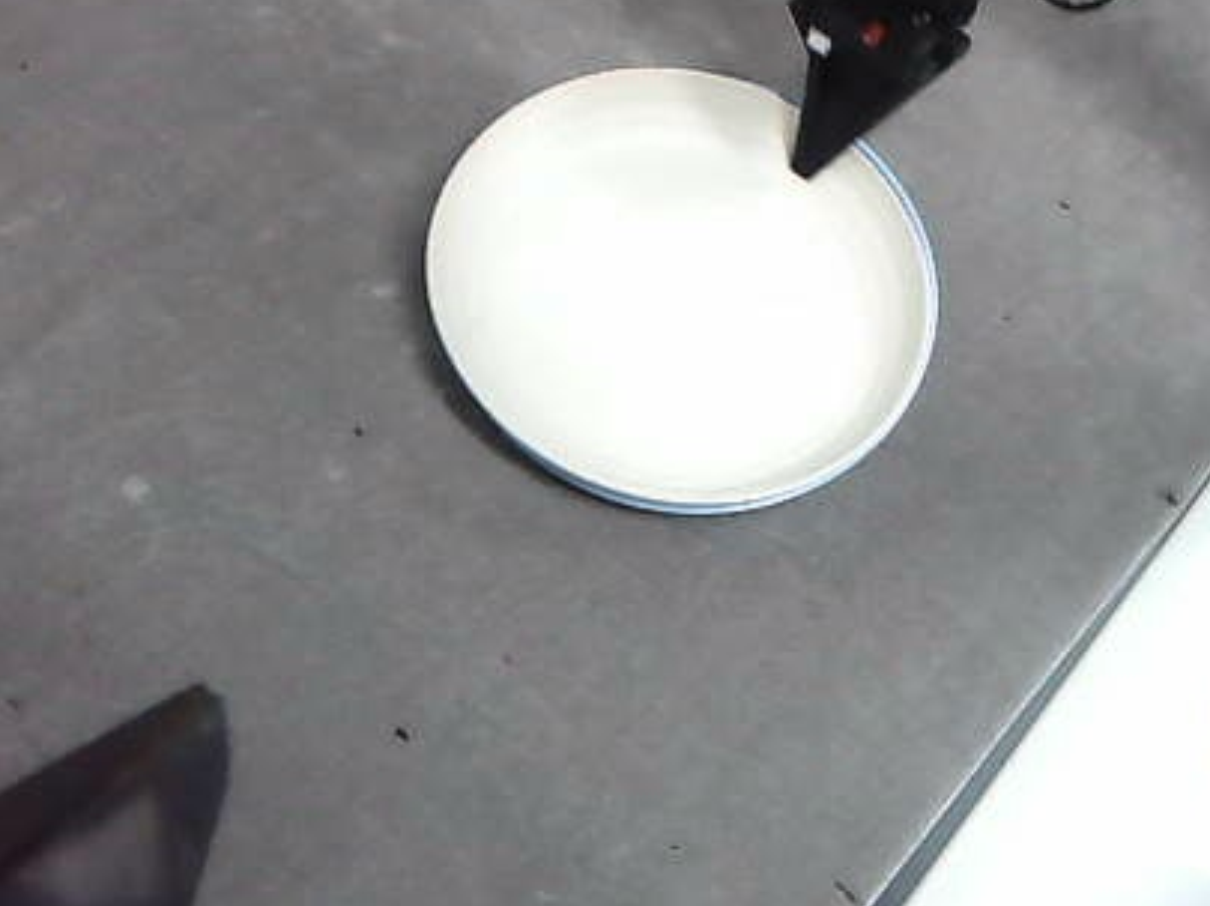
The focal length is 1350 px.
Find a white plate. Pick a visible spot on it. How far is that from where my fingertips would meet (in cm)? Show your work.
Where the fingertips would meet: pixel (744, 716), depth ~ 12.3 cm
White plate: pixel (694, 327), depth ~ 56.8 cm
Forward = object depth - fingertip depth = 56.8 - 12.3 = 44.5 cm
Right of the fingertips ~ -1.7 cm
Down from the fingertips ~ -5.6 cm
Straight-line distance = sqrt(forward**2 + right**2 + down**2) = sqrt(44.5**2 + (-1.7)**2 + (-5.6)**2) = 44.9 cm
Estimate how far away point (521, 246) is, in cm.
56.9
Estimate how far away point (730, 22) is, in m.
0.689
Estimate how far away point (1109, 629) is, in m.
0.529
